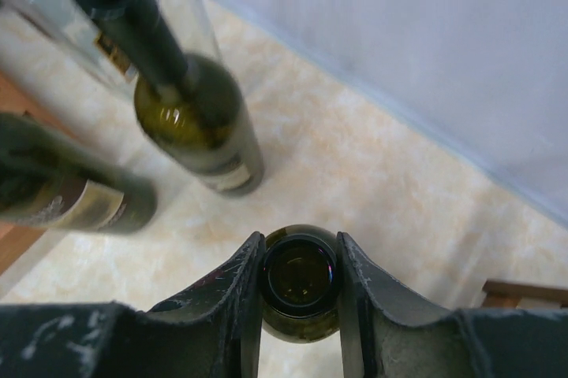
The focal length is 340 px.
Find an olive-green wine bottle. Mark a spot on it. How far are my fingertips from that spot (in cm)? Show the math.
Where the fingertips would meet: pixel (303, 238), depth ≈ 14.9 cm
Olive-green wine bottle: pixel (48, 187), depth ≈ 23.1 cm
Ahead = object depth − fingertip depth = 23.1 − 14.9 = 8.2 cm
Right of the fingertips ≈ -17.7 cm
Down from the fingertips ≈ -2.3 cm
Total distance = √(ahead² + right² + down²) = √(8.2² + (-17.7)² + (-2.3)²) = 19.6 cm
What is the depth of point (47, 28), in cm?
27.8
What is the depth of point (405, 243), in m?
0.412
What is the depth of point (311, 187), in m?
0.419
